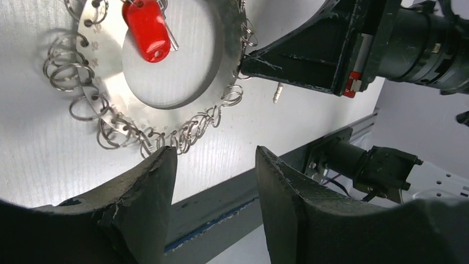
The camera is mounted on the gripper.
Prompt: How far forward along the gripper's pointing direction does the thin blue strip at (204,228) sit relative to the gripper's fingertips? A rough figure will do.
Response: 2 cm more.

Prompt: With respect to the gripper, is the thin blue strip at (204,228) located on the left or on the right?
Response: I'd say left.

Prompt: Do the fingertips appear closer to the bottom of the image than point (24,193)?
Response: No.

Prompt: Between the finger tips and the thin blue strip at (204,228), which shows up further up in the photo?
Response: The finger tips are further up in the photo.

